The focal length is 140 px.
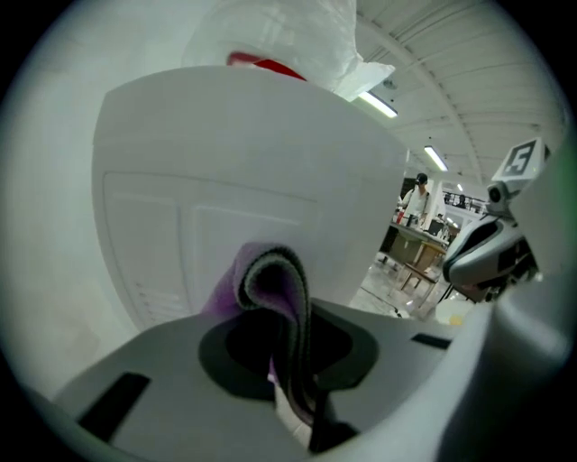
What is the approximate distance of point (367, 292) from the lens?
1.18 m

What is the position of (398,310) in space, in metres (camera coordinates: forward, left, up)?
(0.968, -1.070, -0.764)

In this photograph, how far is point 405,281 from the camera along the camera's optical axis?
4.191 ft

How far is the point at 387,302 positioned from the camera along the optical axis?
1068 mm

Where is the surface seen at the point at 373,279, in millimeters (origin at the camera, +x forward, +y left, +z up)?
(1455, -1066, -593)

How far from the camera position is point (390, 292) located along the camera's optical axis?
47.40 inches

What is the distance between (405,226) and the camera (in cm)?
144.9

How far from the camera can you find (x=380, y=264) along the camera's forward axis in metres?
1.90

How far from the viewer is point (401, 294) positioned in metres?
1.22

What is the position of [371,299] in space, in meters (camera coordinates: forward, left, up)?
(1.100, -0.814, -0.654)

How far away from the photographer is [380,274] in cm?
158.6

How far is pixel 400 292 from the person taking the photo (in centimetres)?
125.3
